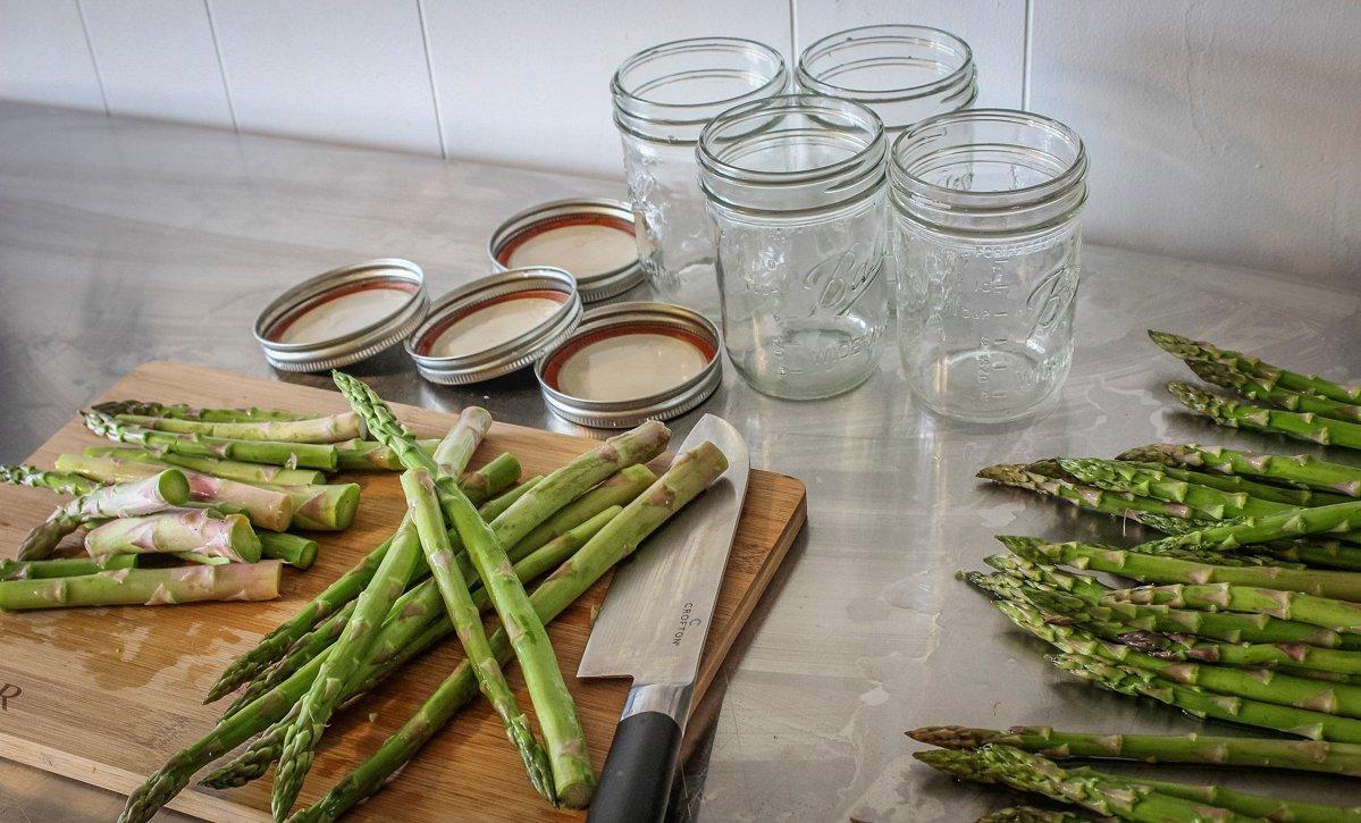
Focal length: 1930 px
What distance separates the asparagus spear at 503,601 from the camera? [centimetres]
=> 75.2 centimetres
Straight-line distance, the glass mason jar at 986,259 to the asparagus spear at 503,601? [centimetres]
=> 24.7 centimetres
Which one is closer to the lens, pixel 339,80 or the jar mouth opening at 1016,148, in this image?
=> the jar mouth opening at 1016,148
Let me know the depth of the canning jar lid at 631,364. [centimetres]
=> 90.8 centimetres
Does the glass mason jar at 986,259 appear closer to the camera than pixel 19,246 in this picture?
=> yep
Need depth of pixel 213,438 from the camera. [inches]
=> 34.6 inches
